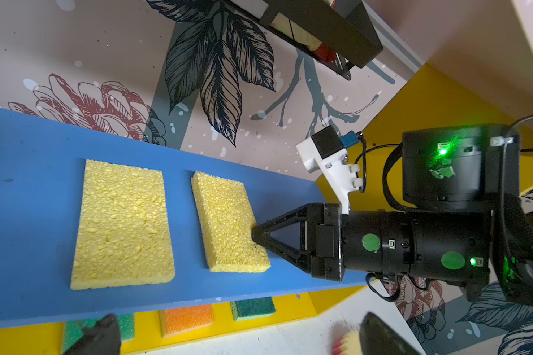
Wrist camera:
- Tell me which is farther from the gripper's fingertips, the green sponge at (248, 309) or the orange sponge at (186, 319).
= green sponge
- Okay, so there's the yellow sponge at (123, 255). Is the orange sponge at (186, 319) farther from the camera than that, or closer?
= farther
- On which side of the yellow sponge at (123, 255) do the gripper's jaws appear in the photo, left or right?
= right
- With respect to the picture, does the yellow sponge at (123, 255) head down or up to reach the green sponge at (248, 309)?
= down
